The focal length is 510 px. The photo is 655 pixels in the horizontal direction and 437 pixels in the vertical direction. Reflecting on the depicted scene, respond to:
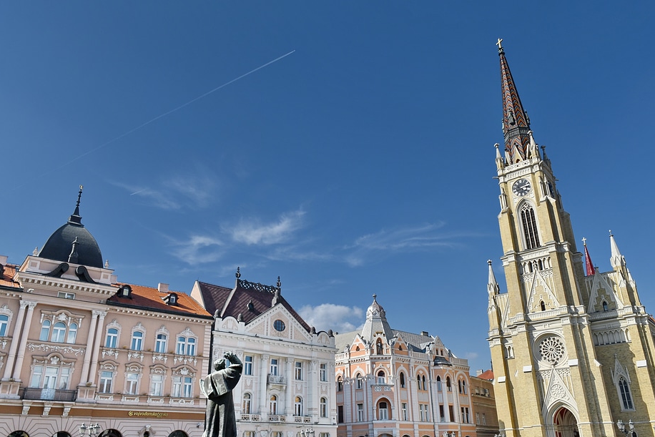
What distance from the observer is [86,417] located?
34785 millimetres

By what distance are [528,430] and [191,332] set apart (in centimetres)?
3390

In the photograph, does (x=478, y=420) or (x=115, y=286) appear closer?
(x=115, y=286)

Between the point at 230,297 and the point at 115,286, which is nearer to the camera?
the point at 115,286

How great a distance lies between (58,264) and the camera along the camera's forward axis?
1460 inches

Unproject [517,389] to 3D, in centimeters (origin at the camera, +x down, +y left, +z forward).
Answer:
(1770, -1965, 5267)

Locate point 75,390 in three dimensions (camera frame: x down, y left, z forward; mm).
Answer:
(11784, 17234, 34909)

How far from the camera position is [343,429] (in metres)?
58.1

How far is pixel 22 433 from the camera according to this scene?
32328mm

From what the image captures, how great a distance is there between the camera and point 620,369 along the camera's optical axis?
49006mm

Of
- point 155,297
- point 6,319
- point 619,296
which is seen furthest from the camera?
point 619,296

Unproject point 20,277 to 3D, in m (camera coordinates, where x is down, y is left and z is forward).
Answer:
(4.03, 21.09, 35.07)

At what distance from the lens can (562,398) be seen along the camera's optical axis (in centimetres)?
4932

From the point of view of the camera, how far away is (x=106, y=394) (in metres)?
36.2

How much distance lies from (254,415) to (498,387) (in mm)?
26745

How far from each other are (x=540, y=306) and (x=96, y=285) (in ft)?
141

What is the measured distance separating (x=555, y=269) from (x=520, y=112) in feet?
79.7

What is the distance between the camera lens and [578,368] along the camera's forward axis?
48.4 m

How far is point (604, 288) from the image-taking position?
2092 inches

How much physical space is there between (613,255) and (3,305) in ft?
183

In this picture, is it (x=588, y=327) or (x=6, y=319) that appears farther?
(x=588, y=327)

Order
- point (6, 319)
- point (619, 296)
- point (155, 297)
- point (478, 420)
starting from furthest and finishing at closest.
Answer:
point (478, 420) → point (619, 296) → point (155, 297) → point (6, 319)

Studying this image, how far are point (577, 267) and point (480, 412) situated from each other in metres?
24.5
